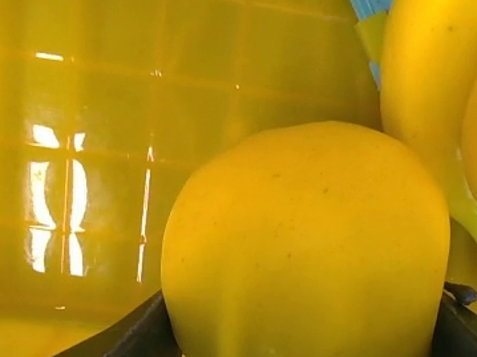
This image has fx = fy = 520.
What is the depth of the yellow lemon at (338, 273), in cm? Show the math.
Physical size ~ 6.5 cm
Edges: (163, 239), (441, 294)
Size in the image = sqrt((441 - 163)**2 + (294 - 239)**2) = 283 px
Depth = focal length * physical size / size in the image = 520 * 6.5 / 283 = 11.9 cm
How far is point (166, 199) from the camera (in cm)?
17.6
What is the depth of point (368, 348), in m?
0.112
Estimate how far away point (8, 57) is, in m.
0.159
